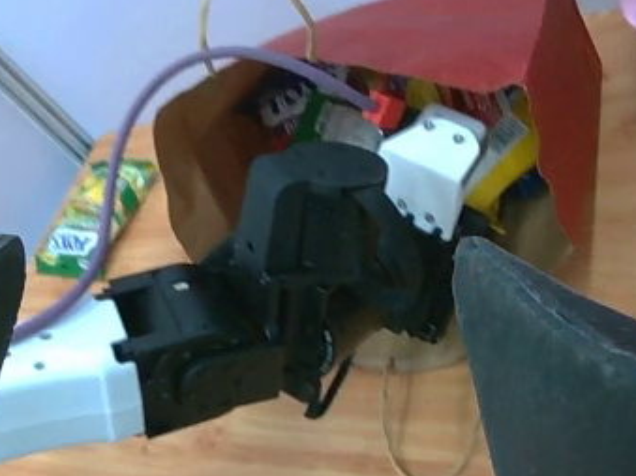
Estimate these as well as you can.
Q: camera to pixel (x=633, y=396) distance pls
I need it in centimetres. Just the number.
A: 8.3
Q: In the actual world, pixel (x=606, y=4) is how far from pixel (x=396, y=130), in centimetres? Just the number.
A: 33.9
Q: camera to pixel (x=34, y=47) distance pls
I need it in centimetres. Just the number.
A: 93.6
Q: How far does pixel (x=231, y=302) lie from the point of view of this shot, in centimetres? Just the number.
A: 38.9
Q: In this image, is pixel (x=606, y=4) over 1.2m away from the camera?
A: No
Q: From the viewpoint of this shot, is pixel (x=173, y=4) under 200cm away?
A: Yes
